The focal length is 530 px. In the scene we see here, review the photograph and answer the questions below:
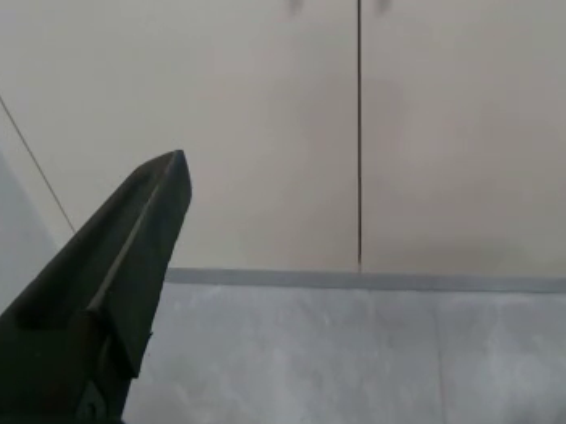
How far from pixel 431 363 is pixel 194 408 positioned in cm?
34.4

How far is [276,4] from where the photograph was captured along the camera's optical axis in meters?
0.47

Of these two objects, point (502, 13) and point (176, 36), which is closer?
point (502, 13)

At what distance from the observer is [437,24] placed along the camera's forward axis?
1.511 ft

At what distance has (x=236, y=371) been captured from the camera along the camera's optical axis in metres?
0.80

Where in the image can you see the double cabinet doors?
(360, 71)

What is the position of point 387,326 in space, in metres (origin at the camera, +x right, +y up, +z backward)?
(0.166, -0.178, -0.812)

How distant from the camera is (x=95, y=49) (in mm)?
537

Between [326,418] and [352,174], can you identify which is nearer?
[352,174]

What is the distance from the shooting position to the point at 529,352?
0.75 m

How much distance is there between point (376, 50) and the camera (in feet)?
1.60

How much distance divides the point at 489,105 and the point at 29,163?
53.9 cm

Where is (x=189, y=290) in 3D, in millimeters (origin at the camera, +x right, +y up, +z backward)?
(-149, -130, -900)

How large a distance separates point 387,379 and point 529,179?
14.01 inches

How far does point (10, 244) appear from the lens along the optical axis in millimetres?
705

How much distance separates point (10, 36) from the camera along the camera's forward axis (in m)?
0.54

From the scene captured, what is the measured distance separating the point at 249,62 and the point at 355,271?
0.36 metres

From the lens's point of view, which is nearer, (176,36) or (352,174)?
(176,36)
